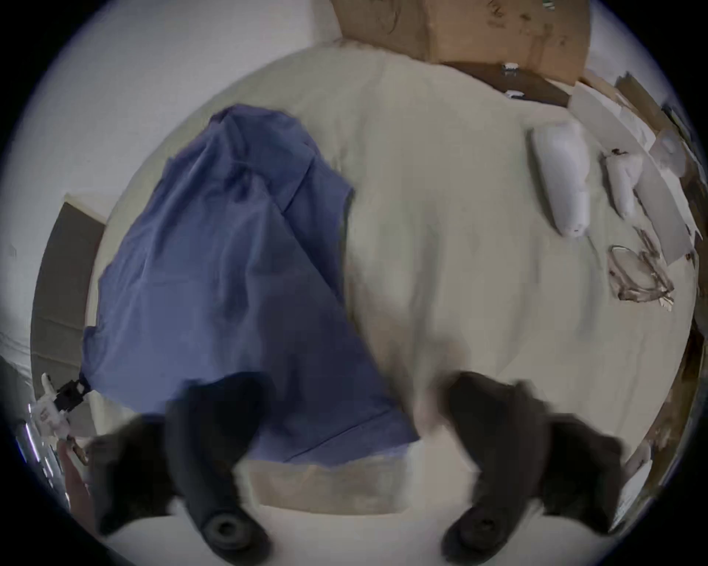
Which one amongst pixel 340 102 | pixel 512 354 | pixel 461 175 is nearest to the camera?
pixel 512 354

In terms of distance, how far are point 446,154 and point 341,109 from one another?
0.128 meters

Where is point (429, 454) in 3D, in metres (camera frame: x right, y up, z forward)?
(0.039, -0.090, 0.081)

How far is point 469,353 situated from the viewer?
0.093 m

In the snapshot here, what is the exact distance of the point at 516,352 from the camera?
87 mm

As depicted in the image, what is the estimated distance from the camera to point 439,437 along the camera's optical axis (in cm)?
8.4

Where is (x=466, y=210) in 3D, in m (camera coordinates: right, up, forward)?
(0.070, 0.045, 0.114)

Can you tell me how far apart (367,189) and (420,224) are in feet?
0.145

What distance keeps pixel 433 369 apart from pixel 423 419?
2.8cm

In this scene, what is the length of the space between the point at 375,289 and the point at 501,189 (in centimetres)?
11.5

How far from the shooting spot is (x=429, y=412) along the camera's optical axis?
0.295ft

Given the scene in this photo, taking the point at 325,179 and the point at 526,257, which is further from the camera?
the point at 325,179

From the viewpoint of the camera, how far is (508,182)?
4.48 inches

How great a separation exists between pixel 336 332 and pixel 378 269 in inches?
1.61

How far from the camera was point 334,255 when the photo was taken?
124mm

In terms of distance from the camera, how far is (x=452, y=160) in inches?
5.00

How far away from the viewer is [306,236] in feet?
0.433

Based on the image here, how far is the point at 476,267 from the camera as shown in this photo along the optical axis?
0.104m

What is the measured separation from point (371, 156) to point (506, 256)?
4.67 inches

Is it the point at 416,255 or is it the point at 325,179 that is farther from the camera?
the point at 325,179

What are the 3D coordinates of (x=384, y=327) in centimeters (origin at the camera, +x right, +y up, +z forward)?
(1.6, -2.3, 10.6)

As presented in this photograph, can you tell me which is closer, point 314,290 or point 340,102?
point 314,290

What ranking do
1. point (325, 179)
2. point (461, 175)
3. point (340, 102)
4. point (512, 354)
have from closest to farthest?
point (512, 354) < point (461, 175) < point (325, 179) < point (340, 102)
